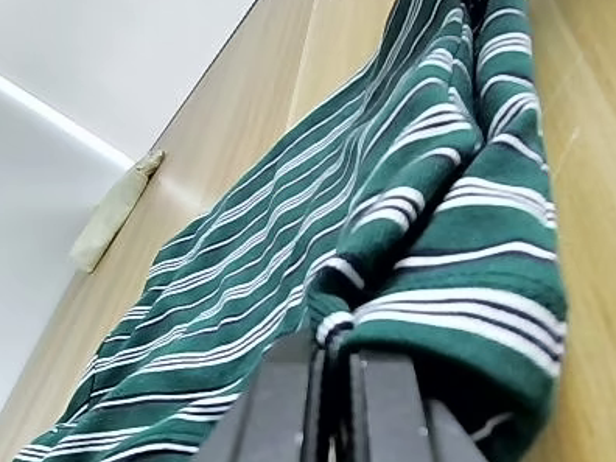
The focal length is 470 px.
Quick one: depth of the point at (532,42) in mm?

166 mm.

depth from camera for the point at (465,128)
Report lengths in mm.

113 mm.

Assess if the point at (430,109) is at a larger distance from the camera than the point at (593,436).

Yes.

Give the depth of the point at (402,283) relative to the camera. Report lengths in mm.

91 mm.

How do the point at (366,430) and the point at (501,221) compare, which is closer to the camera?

The point at (366,430).

